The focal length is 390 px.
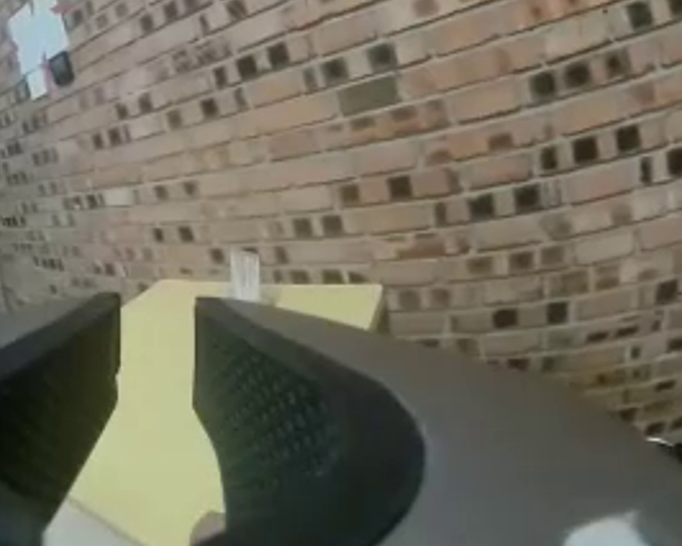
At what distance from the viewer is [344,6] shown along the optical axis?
60.9 cm

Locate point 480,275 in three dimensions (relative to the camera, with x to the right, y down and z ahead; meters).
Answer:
(0.267, 0.014, 0.826)

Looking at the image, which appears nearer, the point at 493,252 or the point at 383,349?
the point at 383,349

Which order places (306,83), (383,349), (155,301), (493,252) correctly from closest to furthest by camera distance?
(383,349) < (306,83) < (493,252) < (155,301)

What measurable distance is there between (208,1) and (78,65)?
482 mm

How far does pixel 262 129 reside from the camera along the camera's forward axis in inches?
30.28

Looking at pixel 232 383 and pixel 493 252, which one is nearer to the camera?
pixel 232 383

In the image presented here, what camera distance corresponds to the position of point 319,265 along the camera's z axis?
2.972ft

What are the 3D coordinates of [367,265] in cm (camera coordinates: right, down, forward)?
(5.5, -1.5, 87.4)

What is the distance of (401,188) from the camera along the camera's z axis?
772 millimetres

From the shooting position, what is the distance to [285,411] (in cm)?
9.7

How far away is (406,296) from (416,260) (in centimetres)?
8.6

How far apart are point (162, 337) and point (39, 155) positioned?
81.5 centimetres

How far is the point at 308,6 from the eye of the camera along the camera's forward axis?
61.7cm

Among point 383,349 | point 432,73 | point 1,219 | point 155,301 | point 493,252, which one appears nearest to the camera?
point 383,349

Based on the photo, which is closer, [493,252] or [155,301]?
[493,252]

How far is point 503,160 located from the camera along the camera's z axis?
2.312 ft

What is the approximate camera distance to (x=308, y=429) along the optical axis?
9.2 cm

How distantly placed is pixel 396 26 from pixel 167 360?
74.5 cm

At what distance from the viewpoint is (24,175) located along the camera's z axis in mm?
1076

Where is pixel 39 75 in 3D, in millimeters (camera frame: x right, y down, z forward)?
(-901, -560, 830)

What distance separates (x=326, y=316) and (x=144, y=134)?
61.0 centimetres

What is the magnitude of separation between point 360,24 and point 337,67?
91 millimetres
